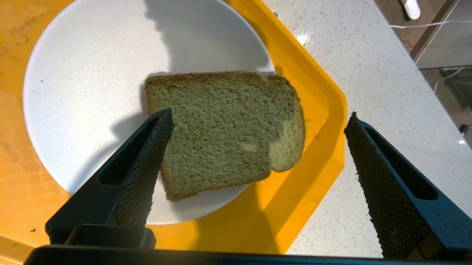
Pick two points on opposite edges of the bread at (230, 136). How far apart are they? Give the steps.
True size ~ 10.1 cm
Endpoints: (217, 72), (240, 184)
Size in pixels = sqrt((240 - 217)**2 + (184 - 72)**2) = 114 px
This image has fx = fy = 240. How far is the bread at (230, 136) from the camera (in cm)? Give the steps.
Depth = focal length * true size / size in pixels = 240 * 10.1 / 114 = 21.3 cm
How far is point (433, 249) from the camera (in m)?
0.067
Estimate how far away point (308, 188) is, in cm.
26.0
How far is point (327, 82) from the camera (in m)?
0.259
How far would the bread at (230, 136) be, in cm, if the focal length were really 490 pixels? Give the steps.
Depth = focal length * true size / size in pixels = 490 * 10.1 / 114 = 43.4 cm
